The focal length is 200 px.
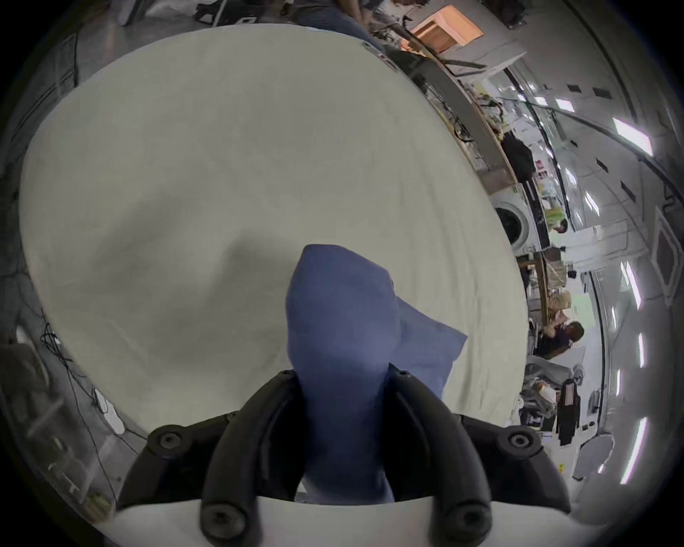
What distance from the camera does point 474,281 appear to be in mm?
370

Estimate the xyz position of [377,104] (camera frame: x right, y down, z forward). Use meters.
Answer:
(0.066, -0.314, 0.285)

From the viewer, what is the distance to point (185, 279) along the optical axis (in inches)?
4.27

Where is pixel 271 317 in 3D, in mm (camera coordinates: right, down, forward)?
(-51, 31, 139)

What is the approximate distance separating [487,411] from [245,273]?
646 mm

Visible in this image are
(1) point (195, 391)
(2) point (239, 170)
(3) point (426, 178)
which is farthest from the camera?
(3) point (426, 178)

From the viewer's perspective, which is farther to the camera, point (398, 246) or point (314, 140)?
point (398, 246)

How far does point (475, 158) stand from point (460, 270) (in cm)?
147.0

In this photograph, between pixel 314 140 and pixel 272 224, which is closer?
pixel 272 224

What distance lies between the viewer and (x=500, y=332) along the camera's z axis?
47.0cm

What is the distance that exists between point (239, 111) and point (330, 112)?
0.120 metres

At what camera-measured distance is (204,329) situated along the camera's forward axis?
0.112m

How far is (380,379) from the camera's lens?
0.082m

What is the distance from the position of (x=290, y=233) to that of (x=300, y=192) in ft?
0.133

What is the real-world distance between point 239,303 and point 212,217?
6.6cm

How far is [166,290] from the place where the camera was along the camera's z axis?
10.0 cm

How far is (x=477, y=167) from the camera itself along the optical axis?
1094 millimetres

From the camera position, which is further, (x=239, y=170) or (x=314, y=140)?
(x=314, y=140)

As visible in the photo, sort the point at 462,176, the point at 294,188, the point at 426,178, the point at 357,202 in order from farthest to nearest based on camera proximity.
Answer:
the point at 462,176
the point at 426,178
the point at 357,202
the point at 294,188

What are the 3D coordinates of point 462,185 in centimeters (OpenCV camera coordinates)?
(33.0, -24.4, 46.2)

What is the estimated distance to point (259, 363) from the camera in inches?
5.07

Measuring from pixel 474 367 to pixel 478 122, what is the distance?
1063mm

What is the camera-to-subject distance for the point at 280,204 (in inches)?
6.10
